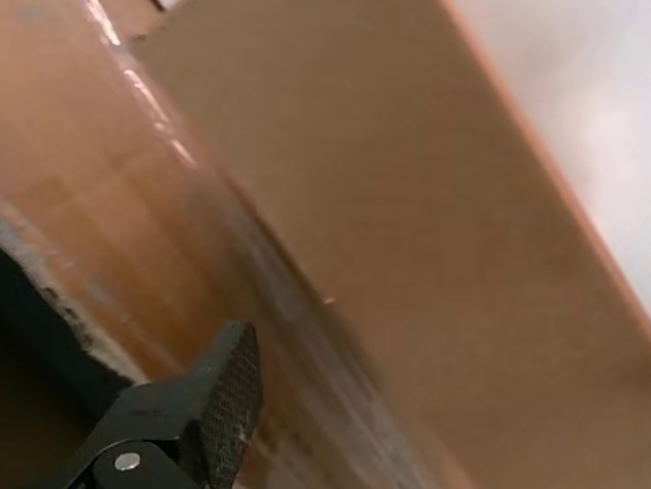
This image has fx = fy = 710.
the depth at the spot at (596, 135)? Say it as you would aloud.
Fifteen inches
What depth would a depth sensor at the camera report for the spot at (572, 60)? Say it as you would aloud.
Fourteen inches
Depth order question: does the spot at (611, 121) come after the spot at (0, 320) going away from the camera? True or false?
False
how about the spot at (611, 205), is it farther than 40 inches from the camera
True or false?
False
